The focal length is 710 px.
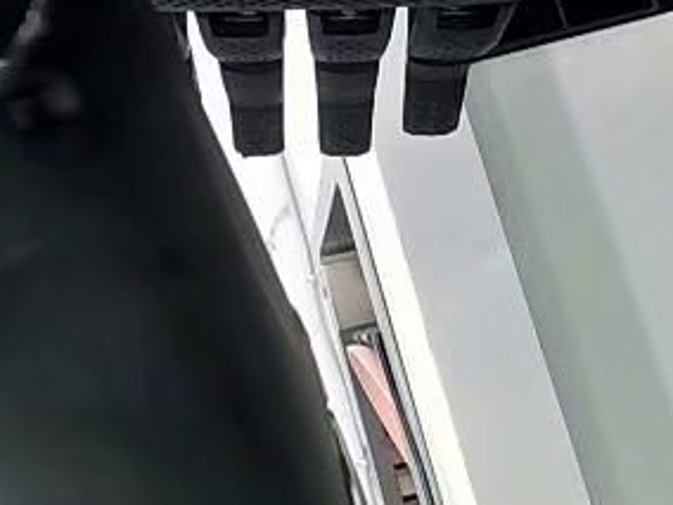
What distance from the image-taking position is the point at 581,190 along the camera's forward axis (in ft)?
0.955

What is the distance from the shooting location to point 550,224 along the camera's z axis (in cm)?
28.8

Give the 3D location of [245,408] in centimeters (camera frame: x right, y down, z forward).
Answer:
(-0.8, 1.4, 6.2)

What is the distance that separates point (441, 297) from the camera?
253 millimetres

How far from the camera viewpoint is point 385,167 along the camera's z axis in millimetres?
258

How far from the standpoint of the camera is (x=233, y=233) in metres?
0.061

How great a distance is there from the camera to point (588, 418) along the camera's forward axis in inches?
10.77

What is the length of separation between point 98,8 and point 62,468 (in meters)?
0.037

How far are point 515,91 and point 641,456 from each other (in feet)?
0.485

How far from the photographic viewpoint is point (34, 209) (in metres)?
0.048

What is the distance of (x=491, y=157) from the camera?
28.8 centimetres

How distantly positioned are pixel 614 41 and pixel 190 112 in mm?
286

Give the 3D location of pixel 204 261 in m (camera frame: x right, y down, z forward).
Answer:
(-0.011, 0.001, 0.057)

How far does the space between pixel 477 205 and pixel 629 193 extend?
7.8 cm

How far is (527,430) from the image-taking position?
24.9 centimetres

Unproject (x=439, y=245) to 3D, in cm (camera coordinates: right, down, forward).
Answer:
(3.6, -0.3, 25.5)

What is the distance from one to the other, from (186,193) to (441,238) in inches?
8.09
